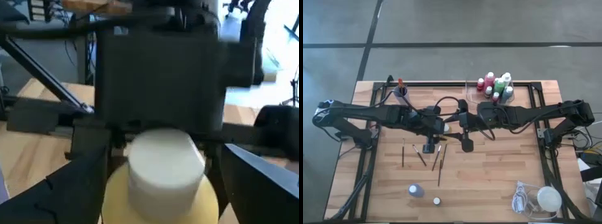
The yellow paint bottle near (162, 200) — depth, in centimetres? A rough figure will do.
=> 9 cm from the camera.
